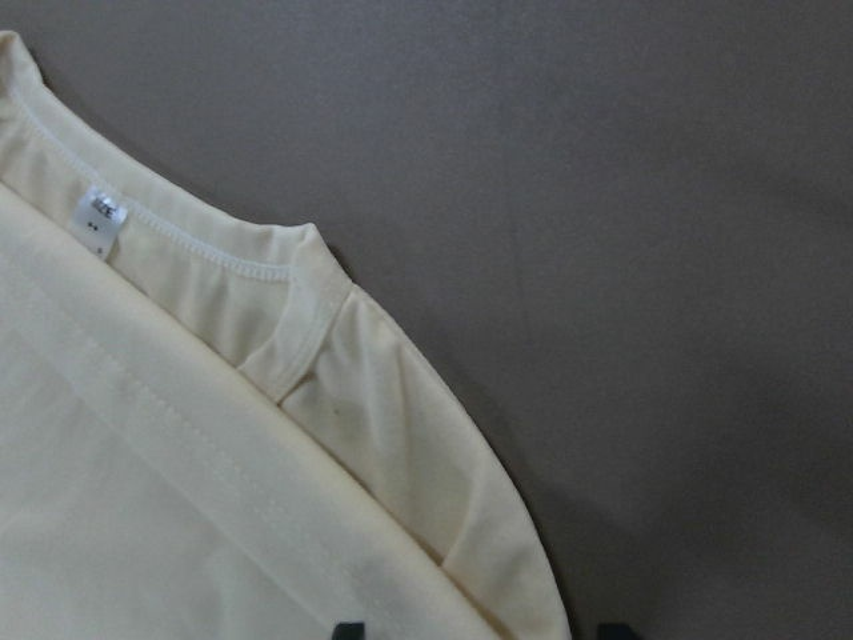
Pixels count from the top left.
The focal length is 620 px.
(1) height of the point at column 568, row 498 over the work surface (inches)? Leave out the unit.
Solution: 0.0
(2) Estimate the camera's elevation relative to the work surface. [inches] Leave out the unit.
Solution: 6.2
